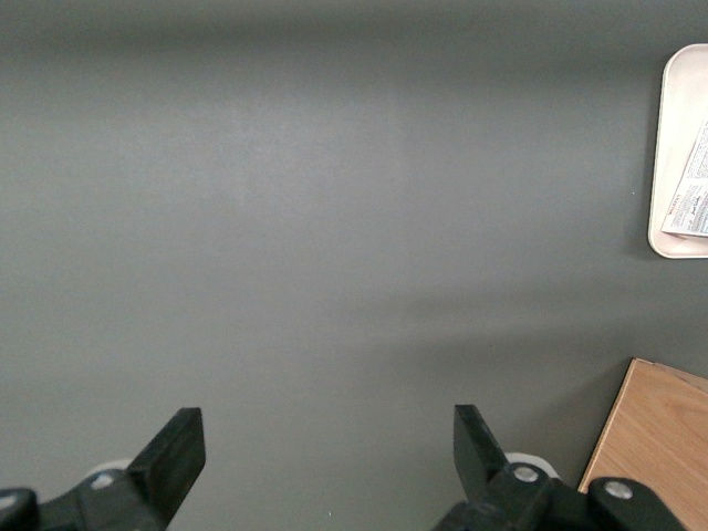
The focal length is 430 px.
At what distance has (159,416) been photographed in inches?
24.46

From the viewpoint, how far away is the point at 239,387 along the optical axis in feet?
1.99

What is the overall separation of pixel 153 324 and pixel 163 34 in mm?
372

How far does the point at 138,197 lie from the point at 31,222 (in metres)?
0.15

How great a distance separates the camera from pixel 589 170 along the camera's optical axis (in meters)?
0.56

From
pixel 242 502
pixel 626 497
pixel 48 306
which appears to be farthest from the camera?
pixel 242 502

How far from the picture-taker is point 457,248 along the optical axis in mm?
570

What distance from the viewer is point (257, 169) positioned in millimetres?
553

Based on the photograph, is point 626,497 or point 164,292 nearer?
point 626,497

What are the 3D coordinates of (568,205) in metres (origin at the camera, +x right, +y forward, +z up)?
(0.277, 0.561, 0.087)

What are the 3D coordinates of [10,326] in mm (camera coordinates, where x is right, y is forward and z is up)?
(-476, 586, -76)

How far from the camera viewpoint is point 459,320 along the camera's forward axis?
586mm

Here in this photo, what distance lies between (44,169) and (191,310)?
259 millimetres

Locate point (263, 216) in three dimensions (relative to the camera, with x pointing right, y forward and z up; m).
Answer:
(-0.122, 0.563, 0.072)

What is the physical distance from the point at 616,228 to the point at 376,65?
0.38m

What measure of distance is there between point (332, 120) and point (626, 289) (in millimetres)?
453

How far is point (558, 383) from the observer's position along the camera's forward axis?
1.970 feet

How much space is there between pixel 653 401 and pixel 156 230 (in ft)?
2.21

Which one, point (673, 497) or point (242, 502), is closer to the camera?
point (673, 497)

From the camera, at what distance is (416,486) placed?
0.63 meters

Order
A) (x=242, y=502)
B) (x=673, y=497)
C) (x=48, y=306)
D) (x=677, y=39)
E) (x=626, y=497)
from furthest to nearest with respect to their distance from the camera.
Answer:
(x=242, y=502) > (x=48, y=306) > (x=677, y=39) > (x=673, y=497) > (x=626, y=497)

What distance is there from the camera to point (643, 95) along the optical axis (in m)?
0.54

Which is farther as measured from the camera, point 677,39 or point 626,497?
point 677,39
